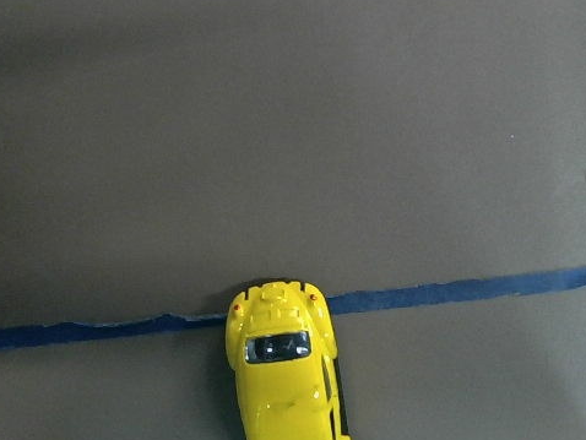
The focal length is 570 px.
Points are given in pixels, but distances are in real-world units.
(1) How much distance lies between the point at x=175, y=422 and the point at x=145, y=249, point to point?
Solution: 8.3 cm
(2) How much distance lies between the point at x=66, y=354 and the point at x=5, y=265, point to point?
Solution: 4.9 cm
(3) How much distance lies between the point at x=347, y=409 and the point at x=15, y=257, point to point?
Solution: 16.7 cm
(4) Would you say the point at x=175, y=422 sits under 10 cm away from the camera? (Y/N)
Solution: N
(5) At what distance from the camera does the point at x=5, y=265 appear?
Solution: 25.9 cm
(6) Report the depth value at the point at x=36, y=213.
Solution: 25.6 cm
